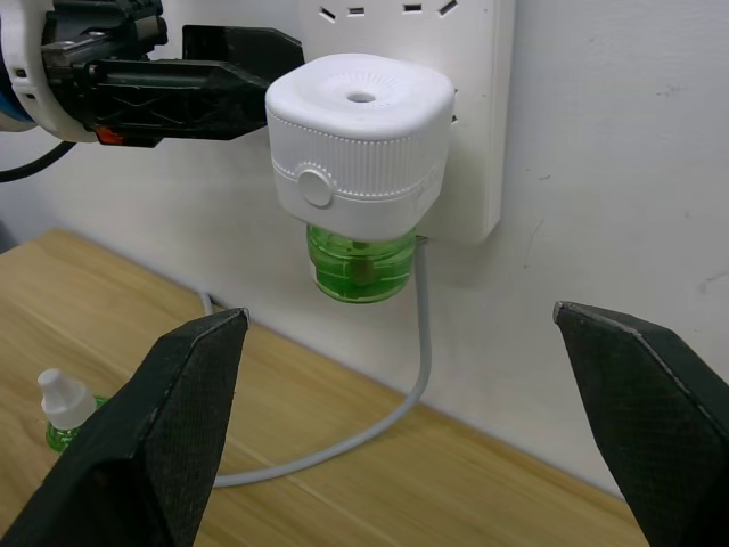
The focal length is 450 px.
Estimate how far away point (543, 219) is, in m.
0.20
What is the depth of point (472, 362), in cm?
27.1
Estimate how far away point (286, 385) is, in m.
0.34
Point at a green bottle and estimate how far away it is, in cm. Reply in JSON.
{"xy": [361, 262], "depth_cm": 16.4}
